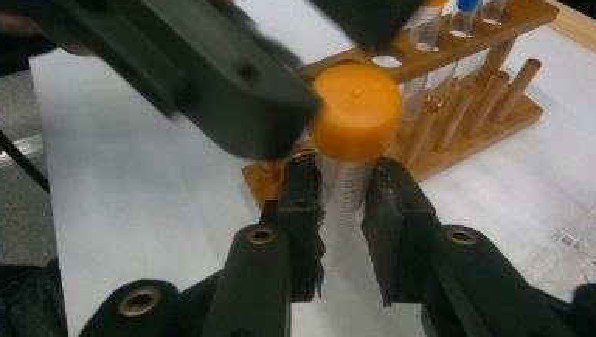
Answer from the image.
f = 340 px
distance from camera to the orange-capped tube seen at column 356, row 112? 5.7 centimetres
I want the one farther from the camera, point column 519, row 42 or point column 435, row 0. point column 519, row 42
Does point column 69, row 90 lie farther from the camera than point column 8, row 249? nope
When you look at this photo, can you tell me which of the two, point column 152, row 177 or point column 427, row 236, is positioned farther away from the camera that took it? point column 152, row 177
